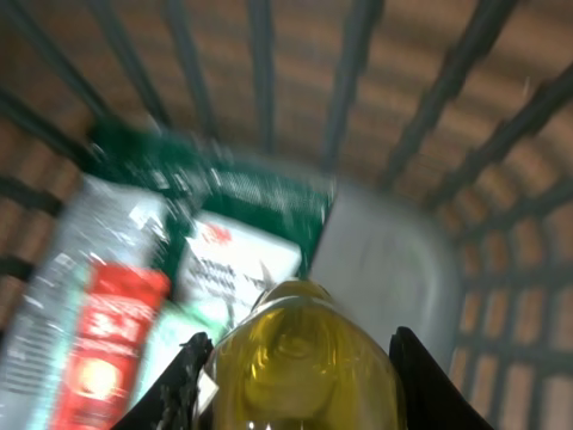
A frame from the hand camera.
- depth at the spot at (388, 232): 23 cm
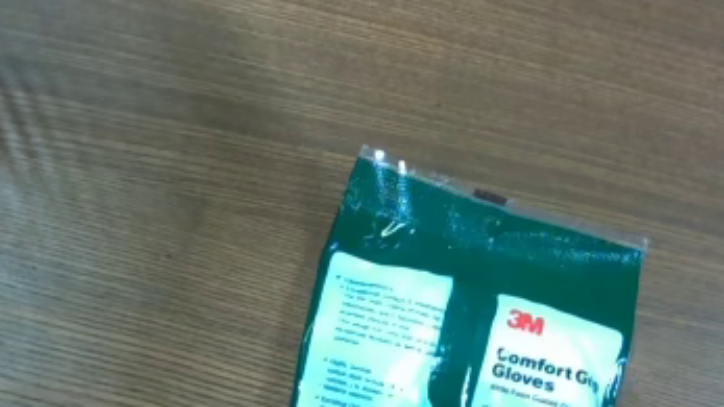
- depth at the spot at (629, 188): 33 cm
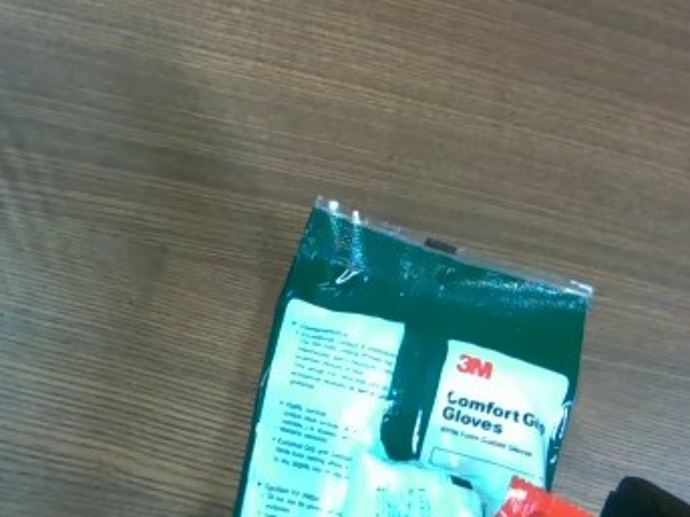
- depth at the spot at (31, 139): 28 cm
